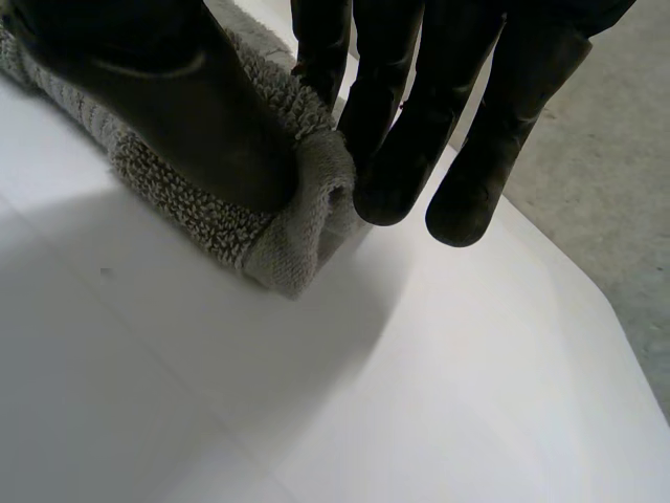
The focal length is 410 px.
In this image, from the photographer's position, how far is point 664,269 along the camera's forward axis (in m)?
0.53

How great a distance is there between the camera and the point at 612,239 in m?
0.54

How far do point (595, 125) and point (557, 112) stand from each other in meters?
0.05

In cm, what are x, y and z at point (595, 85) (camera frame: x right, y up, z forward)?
(31.7, 19.5, 49.1)

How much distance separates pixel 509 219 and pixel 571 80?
0.609 feet

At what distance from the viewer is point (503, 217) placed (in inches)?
19.35

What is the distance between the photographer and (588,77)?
0.49 m

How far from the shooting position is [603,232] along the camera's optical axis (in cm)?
53.9

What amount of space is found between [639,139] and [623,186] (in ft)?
0.19

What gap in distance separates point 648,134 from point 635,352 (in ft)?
0.98

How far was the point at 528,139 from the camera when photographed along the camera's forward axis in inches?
21.17

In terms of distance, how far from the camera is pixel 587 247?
0.55m

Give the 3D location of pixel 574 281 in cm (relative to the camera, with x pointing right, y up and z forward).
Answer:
(28.9, -4.0, 48.8)

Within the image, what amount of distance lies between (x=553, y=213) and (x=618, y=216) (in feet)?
0.25

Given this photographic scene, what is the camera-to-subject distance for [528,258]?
17.10 inches

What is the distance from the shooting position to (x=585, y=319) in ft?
1.32

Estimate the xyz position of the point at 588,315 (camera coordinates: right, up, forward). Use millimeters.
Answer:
(260, -69, 414)

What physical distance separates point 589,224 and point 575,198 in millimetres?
41
